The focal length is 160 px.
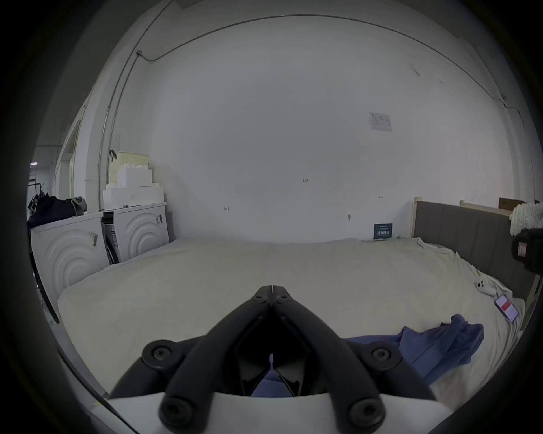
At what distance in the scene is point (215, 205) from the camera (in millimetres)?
1298

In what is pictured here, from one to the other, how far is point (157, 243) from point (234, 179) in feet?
2.846

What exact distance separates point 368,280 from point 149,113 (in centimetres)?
249.7

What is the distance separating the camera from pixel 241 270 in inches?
28.64

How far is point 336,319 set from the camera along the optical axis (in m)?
0.381

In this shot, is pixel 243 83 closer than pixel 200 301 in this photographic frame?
No

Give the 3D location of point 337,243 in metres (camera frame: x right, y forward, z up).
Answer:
(0.465, 1.064, -0.186)

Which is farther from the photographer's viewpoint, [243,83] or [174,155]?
[174,155]

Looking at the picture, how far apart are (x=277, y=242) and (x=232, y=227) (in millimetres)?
388

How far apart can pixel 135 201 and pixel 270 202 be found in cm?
109.3

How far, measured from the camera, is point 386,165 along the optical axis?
102.1 centimetres

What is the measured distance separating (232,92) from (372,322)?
1736 mm

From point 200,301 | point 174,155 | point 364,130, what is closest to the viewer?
point 200,301

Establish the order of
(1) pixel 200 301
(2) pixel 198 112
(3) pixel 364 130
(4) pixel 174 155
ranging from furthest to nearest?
(4) pixel 174 155 → (2) pixel 198 112 → (3) pixel 364 130 → (1) pixel 200 301

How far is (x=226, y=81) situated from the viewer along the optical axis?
1.097 meters

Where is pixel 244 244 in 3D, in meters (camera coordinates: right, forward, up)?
(-0.200, 1.140, -0.198)

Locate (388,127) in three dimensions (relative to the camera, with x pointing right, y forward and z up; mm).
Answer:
(966, 959, 744)

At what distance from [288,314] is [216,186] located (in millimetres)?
1325

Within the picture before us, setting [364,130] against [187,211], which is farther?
[187,211]

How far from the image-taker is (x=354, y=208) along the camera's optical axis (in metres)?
1.120

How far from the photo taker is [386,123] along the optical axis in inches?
37.63

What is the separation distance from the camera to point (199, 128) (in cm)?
121.2

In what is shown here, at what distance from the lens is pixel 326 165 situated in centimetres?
110.8
